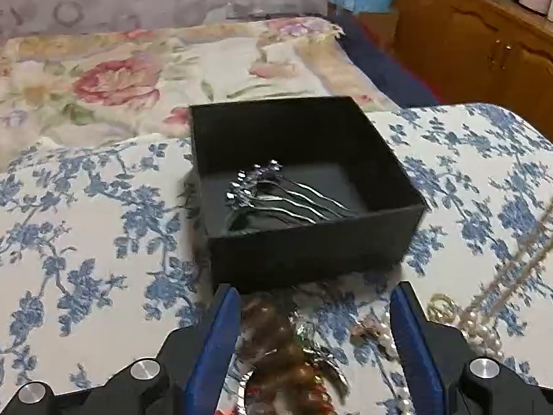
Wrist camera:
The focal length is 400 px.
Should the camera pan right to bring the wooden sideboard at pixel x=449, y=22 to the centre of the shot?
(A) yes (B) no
A
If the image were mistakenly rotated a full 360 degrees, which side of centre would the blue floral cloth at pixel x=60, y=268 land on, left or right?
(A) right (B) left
B
